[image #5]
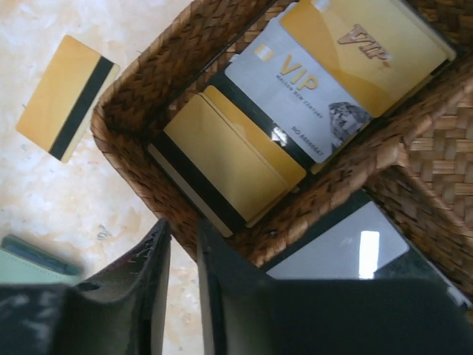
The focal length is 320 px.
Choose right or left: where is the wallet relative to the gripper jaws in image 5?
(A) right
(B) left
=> (B) left
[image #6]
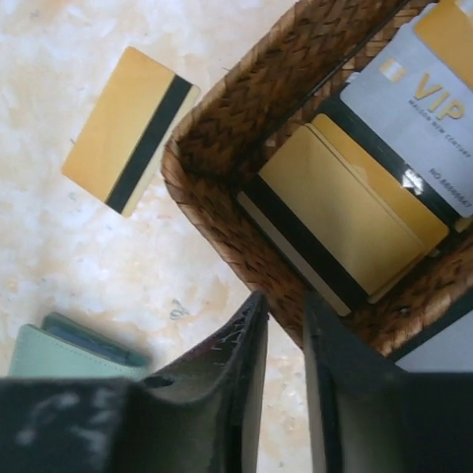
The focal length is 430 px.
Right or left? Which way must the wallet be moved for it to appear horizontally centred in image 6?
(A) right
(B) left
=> (A) right
